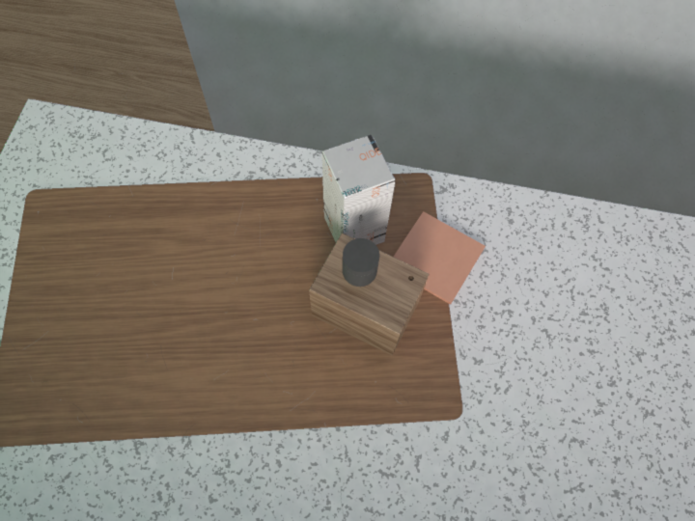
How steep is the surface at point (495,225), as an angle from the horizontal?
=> Roughly 0 deg
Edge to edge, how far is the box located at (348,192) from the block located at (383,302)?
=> Roughly 0.6 cm
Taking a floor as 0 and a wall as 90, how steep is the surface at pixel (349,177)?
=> Roughly 0 deg
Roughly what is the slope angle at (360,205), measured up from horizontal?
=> Roughly 90 deg
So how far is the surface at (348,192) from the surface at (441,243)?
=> Roughly 13.8 cm
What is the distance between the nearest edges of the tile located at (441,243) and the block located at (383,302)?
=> Roughly 1.2 cm
